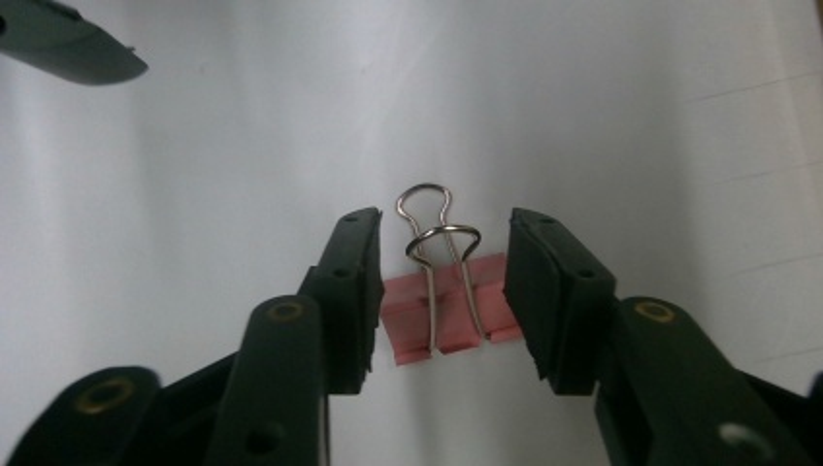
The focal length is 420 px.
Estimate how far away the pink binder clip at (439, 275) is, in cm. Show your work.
Actual span ~ 5.6 cm
Edge pixels: (418, 185), (457, 349)
Span in the image = sqrt((457 - 418)**2 + (349 - 185)**2) = 169 px
Distance from the camera = focal length * actual span / span in the image = 420 * 5.6 / 169 = 13.9 cm
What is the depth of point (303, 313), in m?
0.072
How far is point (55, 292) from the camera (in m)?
0.142
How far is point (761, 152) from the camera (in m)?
0.143
